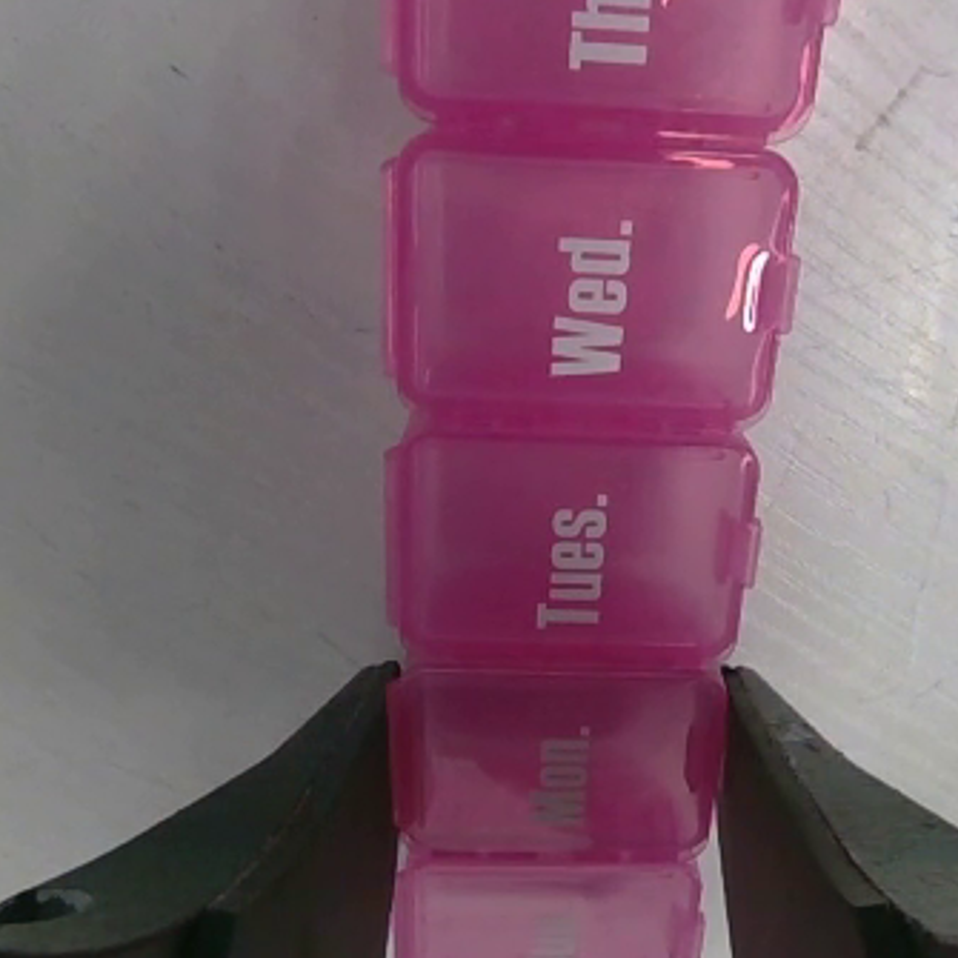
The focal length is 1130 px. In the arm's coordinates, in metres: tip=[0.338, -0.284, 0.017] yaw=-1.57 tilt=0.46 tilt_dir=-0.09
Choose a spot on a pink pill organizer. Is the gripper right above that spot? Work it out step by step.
Pink pill organizer: at (604, 24)
Where the gripper would land: (563, 692)
Offset right in the image ≈ 0.003 m
Offset up in the image ≈ 0.080 m
Image right, in the arm's axes = (cos(yaw), sin(yaw)) = (cos(-1.57), sin(-1.57)) = (0.001, -1.000)
Image up, in the arm's axes = (-sin(yaw), cos(yaw)) = (1.000, 0.001)
Move = offset right × image right + offset up × image up = 0.003 × (0.001, -1.000) + 0.080 × (1.000, 0.001) = (0.080, -0.003) m
Target = tip + move = (0.338, -0.284) + (0.080, -0.003) = (0.418, -0.287) m
Distance to move = √(0.080² + (-0.003)²) = 0.080 m
Lined up (within 0.02 m)? 0.080 ≥ 0.02, so no
